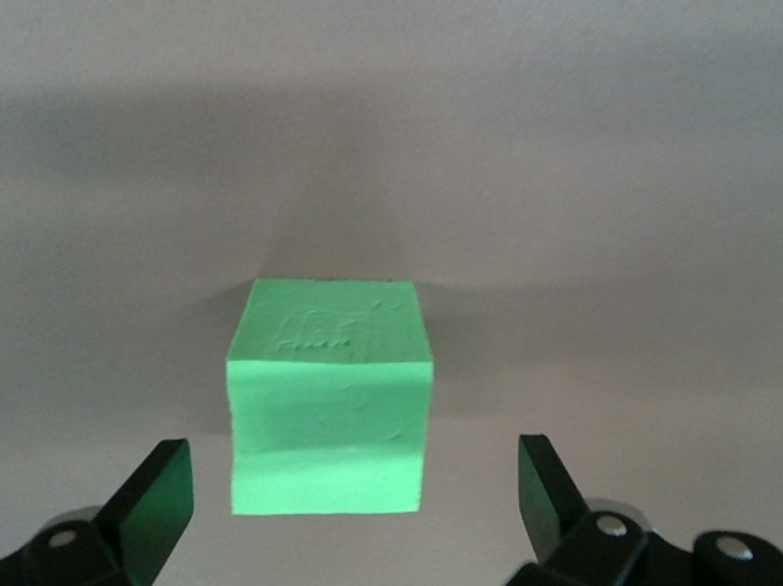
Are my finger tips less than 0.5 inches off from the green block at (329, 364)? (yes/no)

No

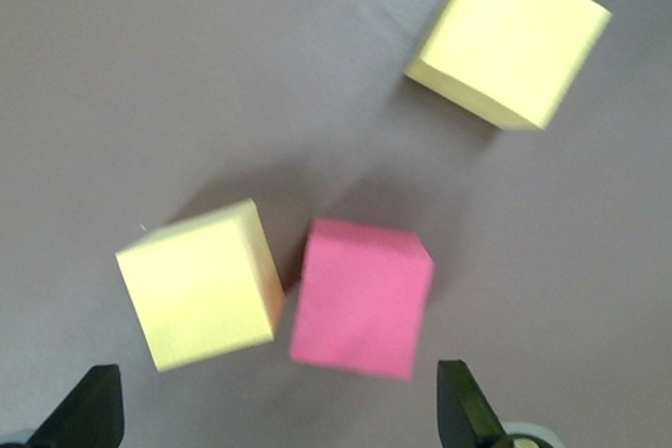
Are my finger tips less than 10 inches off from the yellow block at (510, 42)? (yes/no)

Yes

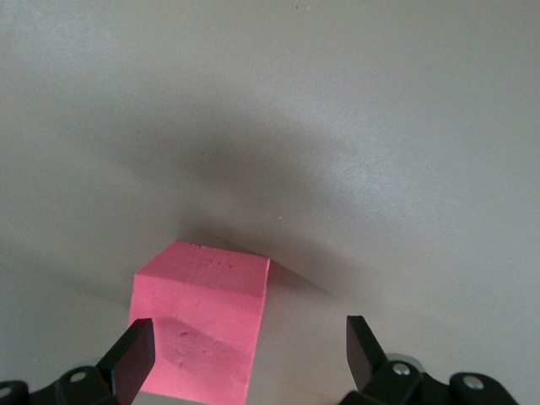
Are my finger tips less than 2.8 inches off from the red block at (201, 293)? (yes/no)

Yes

